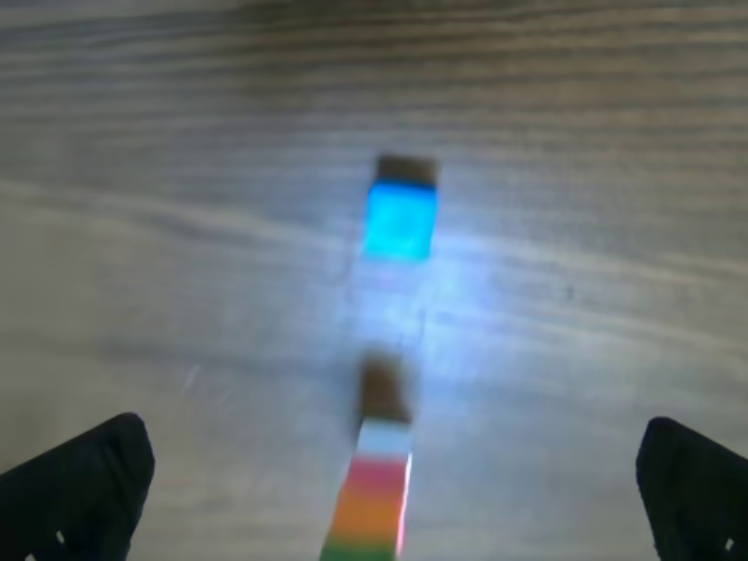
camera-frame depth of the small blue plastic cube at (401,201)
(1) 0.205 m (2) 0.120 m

1

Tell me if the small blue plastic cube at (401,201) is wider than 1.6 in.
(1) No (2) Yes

1

